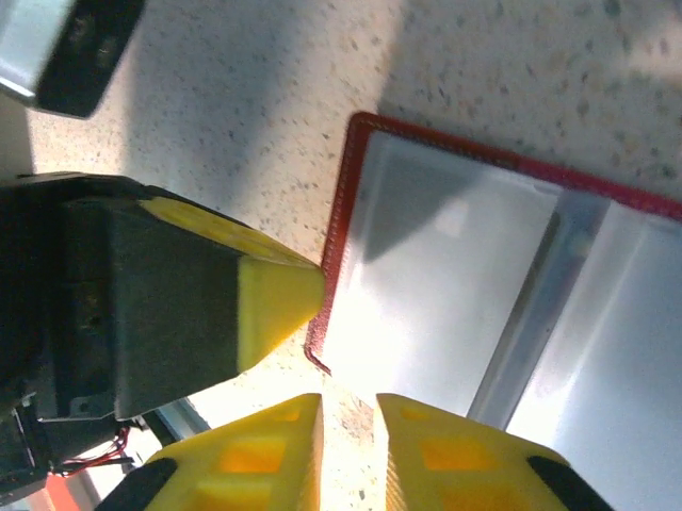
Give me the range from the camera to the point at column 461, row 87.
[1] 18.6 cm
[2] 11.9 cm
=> [2] 11.9 cm
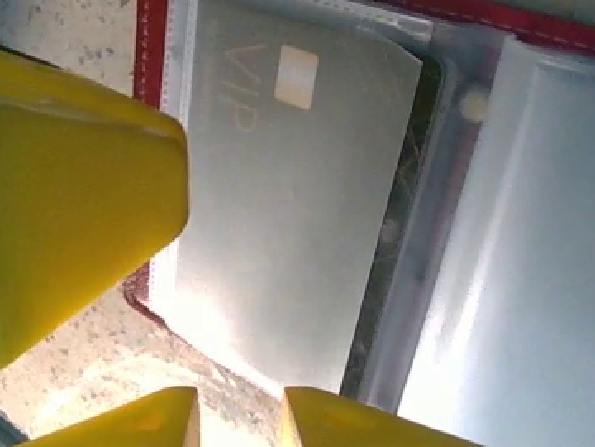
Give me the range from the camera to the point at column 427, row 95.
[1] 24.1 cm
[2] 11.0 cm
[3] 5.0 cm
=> [2] 11.0 cm
